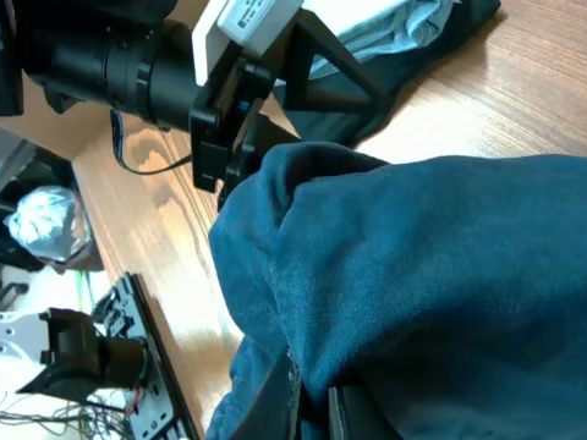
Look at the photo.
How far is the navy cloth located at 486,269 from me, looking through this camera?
Around 114 millimetres.
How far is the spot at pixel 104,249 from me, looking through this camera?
Around 711 millimetres.
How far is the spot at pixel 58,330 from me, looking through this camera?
Around 440 millimetres.
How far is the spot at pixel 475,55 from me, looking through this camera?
Around 434 millimetres.
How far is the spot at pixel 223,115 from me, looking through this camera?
Around 202 millimetres.
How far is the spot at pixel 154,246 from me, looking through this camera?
Around 637 millimetres.
